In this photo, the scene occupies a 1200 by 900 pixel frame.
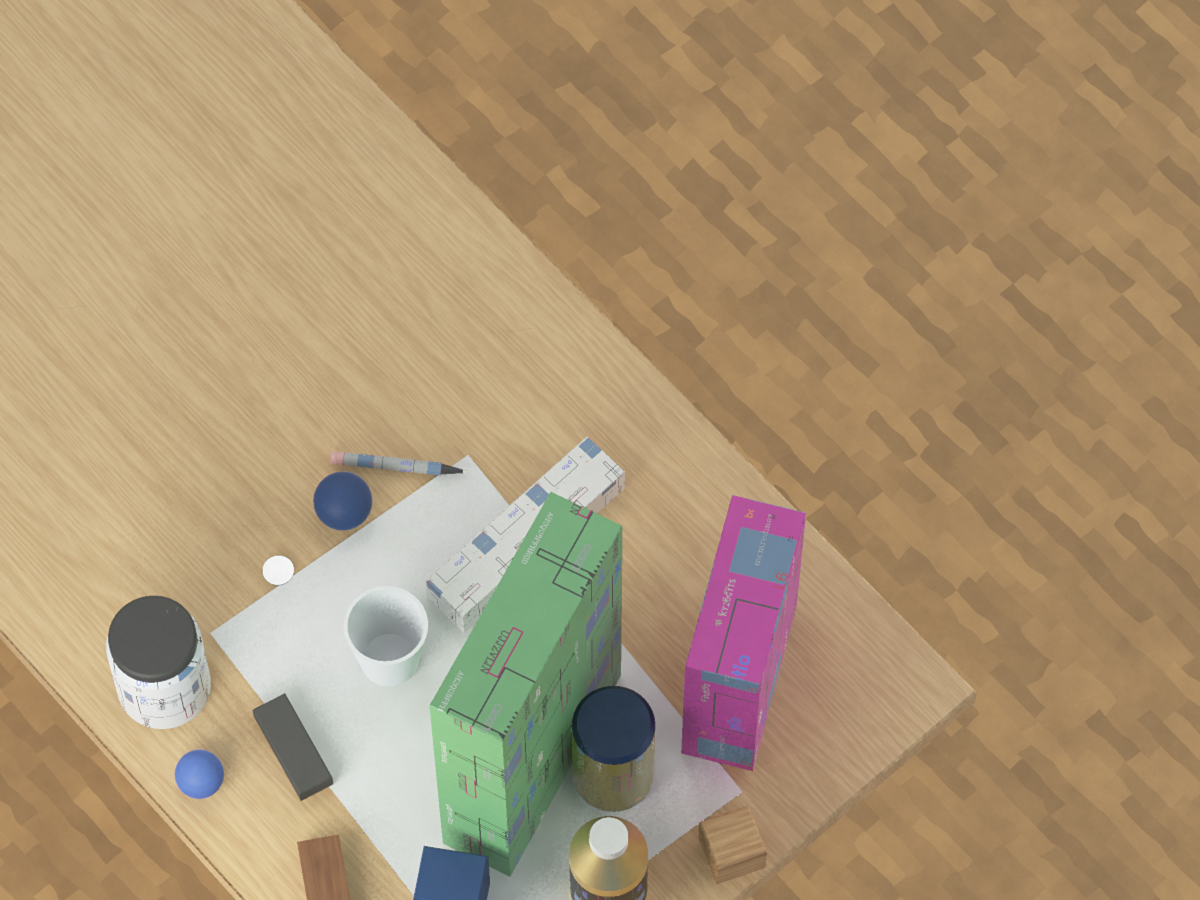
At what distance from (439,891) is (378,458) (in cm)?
40.5

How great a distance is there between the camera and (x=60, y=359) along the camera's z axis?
155.66 inches

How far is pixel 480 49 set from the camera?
15.635ft

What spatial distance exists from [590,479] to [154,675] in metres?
0.407

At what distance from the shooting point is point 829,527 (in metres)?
4.557

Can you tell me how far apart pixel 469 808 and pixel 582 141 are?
121.8 centimetres

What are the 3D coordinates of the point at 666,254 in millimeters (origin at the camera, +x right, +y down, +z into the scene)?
(66, -195, 4674)

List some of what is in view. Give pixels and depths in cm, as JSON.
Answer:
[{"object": "ball", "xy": [342, 501], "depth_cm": 385.0}]

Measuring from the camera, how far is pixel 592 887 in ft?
12.021

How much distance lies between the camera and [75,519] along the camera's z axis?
389.6 centimetres

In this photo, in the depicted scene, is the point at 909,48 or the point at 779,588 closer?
the point at 779,588

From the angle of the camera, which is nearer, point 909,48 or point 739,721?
point 739,721

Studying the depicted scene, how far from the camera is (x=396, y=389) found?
3943 millimetres

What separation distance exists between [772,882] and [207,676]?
0.809 metres

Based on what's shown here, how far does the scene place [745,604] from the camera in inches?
143.65

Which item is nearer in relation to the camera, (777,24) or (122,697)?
(122,697)

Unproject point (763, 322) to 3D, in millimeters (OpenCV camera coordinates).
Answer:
(162, -126, 4644)

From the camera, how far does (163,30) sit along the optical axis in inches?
160.56
